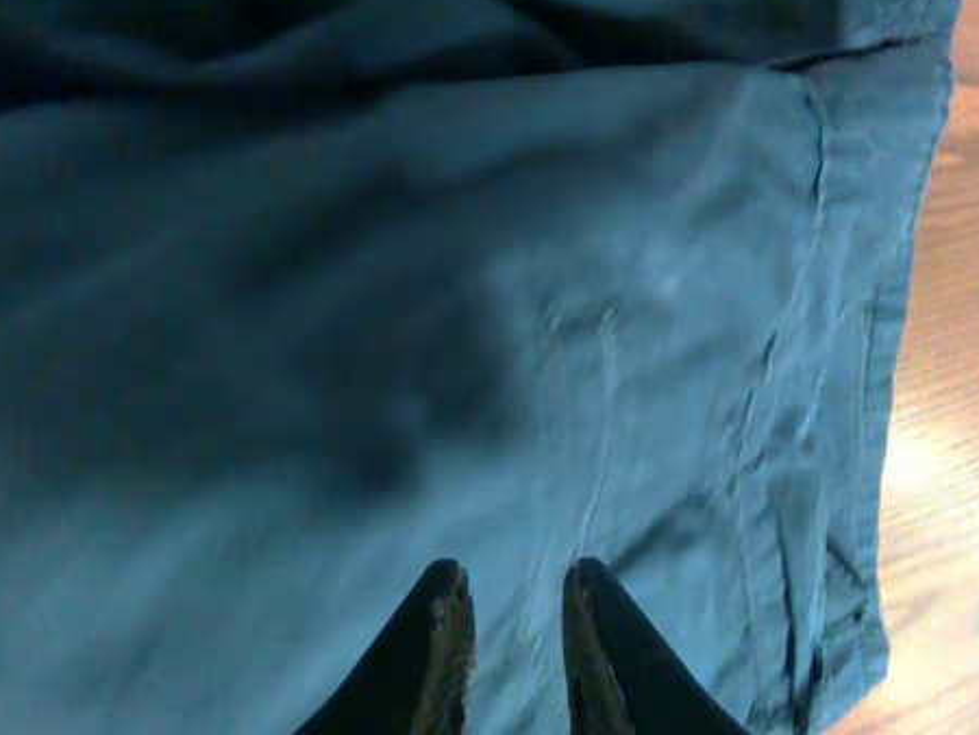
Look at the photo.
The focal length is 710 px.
The gap from the gripper tips to the navy garment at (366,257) is around 3.1 inches.
